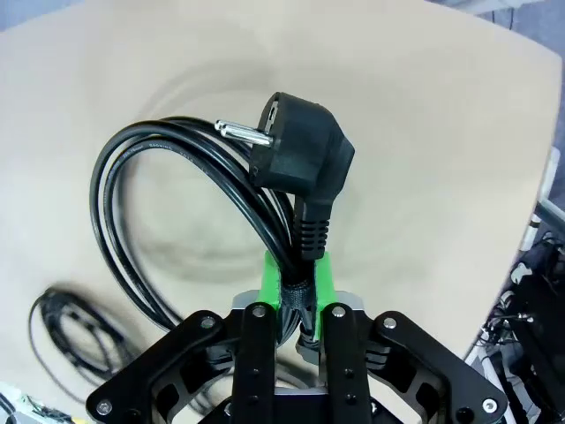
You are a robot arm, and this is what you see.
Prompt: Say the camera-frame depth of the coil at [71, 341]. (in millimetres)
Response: ~302 millimeters.

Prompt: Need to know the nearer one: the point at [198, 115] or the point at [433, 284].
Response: The point at [198, 115].

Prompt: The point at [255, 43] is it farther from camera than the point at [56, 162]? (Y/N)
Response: N.

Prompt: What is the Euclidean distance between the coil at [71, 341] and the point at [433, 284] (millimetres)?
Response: ~392 millimeters.

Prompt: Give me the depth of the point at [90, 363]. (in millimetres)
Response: ~317 millimeters.

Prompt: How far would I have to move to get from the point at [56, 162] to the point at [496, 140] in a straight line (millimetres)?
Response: ~323 millimeters.

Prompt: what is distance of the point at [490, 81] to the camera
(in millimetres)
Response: ~161 millimeters.

